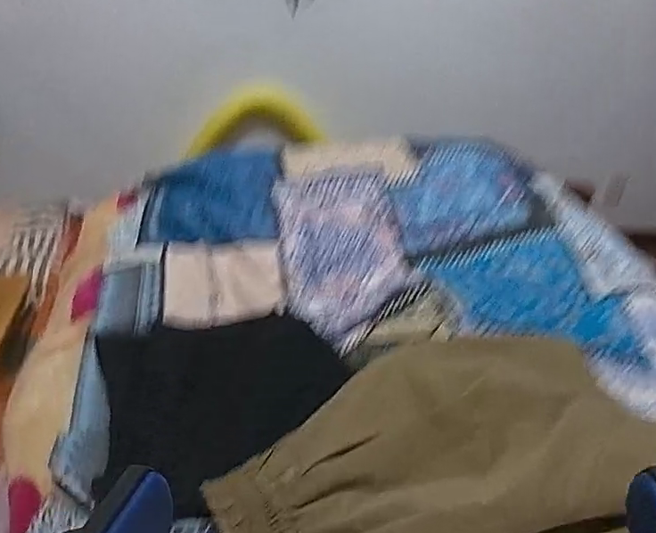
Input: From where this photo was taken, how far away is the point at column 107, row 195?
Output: The camera's distance to the point at column 107, row 195 comes out to 63.6 inches.
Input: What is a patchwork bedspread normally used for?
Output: Covering a bed
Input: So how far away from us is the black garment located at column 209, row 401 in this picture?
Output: The black garment located at column 209, row 401 sits 20.5 inches from the camera.
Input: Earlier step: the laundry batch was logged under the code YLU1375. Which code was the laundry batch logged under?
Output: The laundry batch was logged under the code YLU1375.
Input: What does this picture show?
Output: A black cloth item and a khaki one lie on a patchwork cover in front of a pale wall, with a yellow curved shape behind and blue gripper tips at the bottom edge.
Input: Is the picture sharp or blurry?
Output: Somewhat blurry
